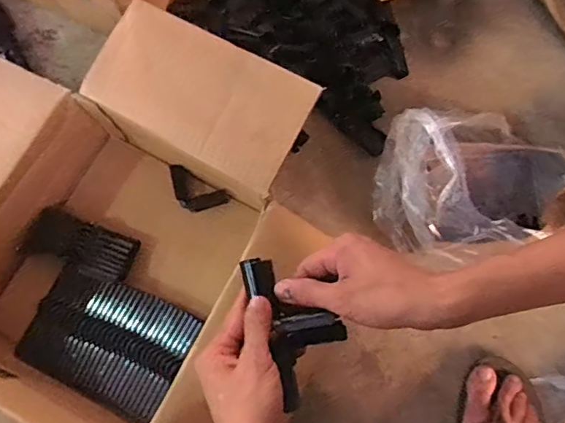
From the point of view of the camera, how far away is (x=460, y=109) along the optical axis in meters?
0.75

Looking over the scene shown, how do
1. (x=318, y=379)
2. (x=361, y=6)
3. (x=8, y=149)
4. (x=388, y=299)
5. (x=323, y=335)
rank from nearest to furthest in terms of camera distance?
1. (x=388, y=299)
2. (x=323, y=335)
3. (x=8, y=149)
4. (x=318, y=379)
5. (x=361, y=6)

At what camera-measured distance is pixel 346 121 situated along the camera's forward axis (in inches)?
29.04

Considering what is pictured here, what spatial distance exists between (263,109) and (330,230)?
0.23 m

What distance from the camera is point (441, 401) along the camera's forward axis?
2.281ft

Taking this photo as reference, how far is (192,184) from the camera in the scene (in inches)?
28.48

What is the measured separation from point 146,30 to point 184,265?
0.29m

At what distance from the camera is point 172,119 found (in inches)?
23.92

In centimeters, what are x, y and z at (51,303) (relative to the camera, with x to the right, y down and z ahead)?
(-28.5, 11.4, 66.1)

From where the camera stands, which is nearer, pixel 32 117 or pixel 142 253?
pixel 32 117

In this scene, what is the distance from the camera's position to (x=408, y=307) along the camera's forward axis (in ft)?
1.36

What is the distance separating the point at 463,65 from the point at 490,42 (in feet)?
0.19

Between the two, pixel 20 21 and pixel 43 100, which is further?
pixel 20 21

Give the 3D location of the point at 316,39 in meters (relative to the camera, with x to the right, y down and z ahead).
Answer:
(0.046, -0.234, 0.717)

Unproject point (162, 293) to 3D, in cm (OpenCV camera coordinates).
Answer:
(-15.5, 10.6, 69.2)

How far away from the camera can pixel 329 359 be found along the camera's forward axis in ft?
2.27

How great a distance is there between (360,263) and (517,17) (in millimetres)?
602

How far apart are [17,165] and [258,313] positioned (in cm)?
36.9

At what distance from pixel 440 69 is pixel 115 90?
0.46 meters

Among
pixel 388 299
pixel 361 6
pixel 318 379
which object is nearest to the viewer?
pixel 388 299

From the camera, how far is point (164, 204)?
0.71 m

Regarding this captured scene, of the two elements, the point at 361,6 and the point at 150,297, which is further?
the point at 361,6

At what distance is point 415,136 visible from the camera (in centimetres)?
63.9
